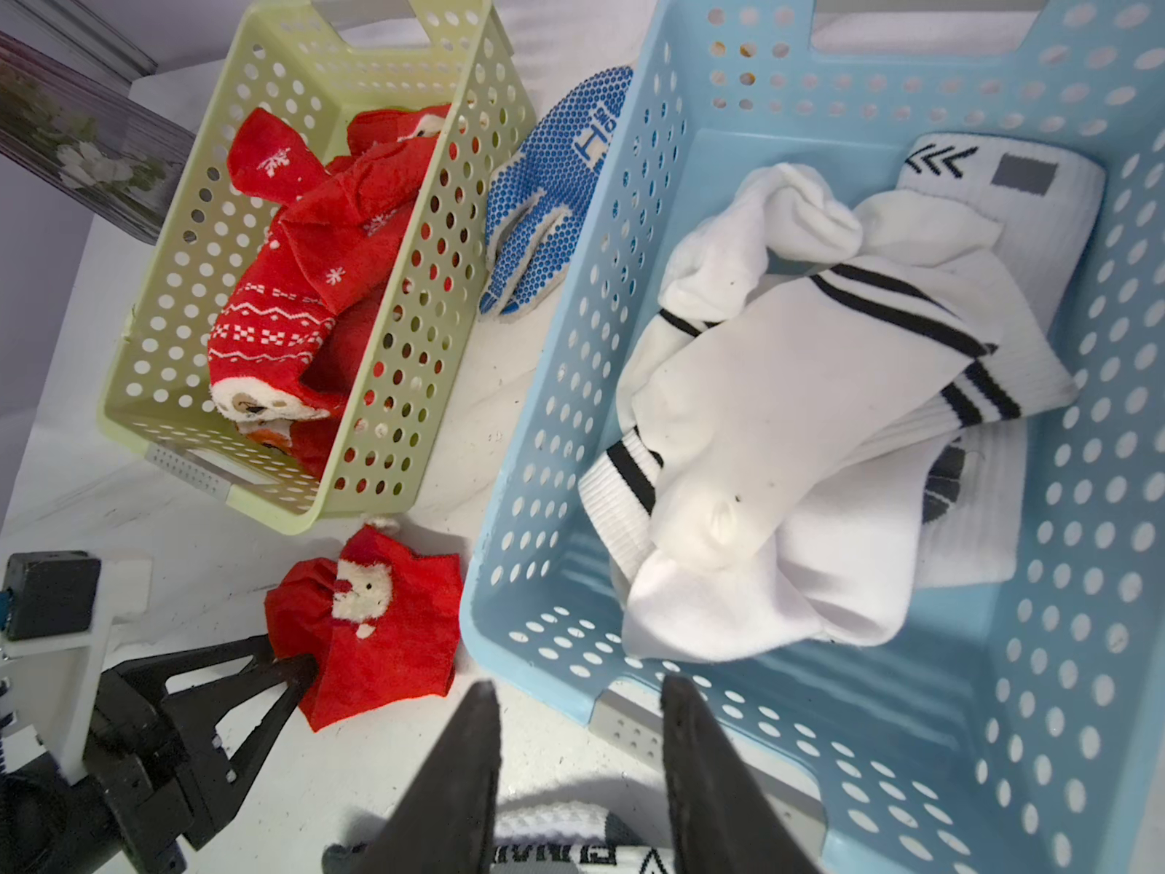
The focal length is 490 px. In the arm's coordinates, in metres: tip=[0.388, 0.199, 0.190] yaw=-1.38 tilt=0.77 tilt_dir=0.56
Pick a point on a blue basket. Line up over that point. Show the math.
Blue basket: at (1132, 530)
Where the gripper would land: (670, 628)
Error right in the picture ~ 0.146 m
Error up in the picture ~ 0.035 m
Picture right, in the arm's axes = (cos(yaw), sin(yaw)) = (cos(-1.38), sin(-1.38)) = (0.190, -0.982)
Picture up, in the arm's axes = (-sin(yaw), cos(yaw)) = (0.982, 0.190)
Move = error right * picture right + error up * picture up = 0.146 * (0.190, -0.982) + 0.035 * (0.982, 0.190) = (0.062, -0.137) m
New position = tip + move = (0.388, 0.199) + (0.062, -0.137) = (0.450, 0.062) m
Length of the move = sqrt(0.062**2 + (-0.137)**2) = 0.150 m
Lined up before moving (within 0.02 m)? 0.150 >= 0.02, so no
